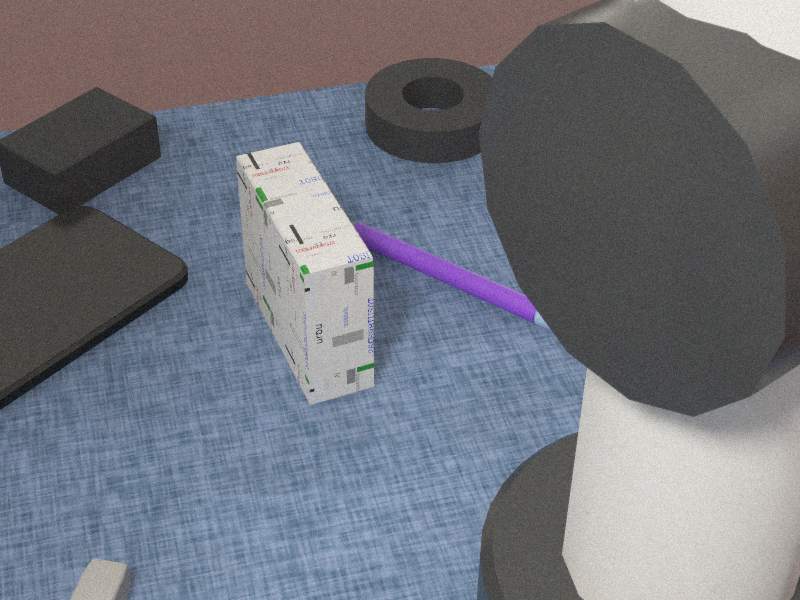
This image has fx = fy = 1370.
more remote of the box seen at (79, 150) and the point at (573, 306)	box seen at (79, 150)
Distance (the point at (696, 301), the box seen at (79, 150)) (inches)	16
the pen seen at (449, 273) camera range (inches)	24
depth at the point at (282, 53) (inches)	80
